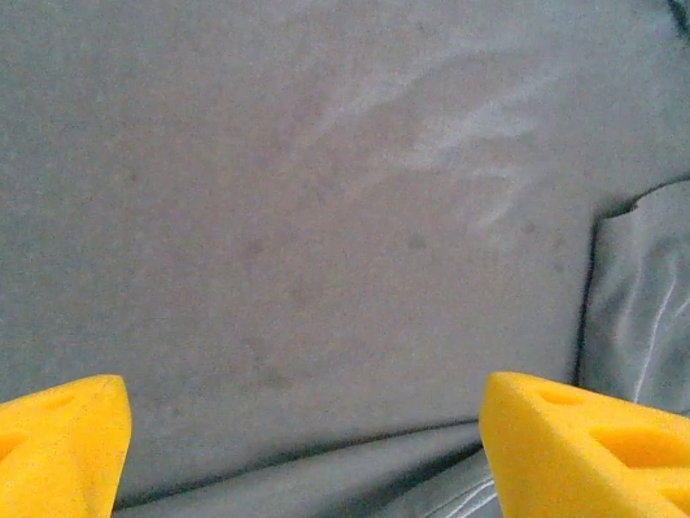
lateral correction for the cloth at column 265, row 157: left
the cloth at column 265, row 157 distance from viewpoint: 20 cm
